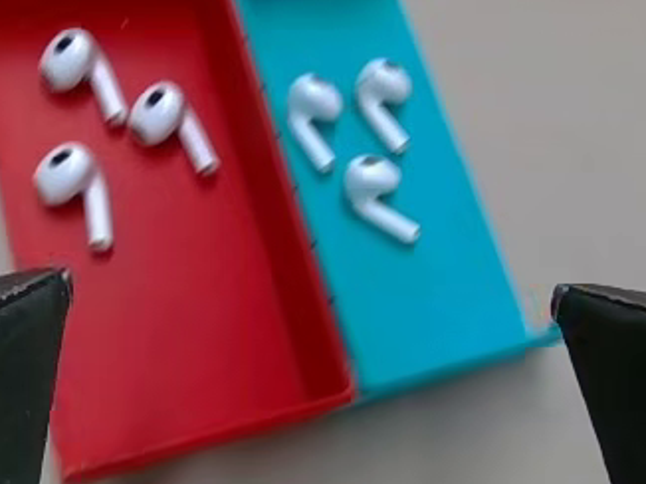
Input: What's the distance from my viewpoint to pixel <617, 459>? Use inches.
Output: 3.6 in
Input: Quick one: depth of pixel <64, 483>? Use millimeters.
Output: 181 mm
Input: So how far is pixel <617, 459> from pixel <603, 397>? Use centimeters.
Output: 0.7 cm
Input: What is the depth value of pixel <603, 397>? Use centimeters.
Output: 9.5 cm
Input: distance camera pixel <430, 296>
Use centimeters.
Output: 24.3 cm
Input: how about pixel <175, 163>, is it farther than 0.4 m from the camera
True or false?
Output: False
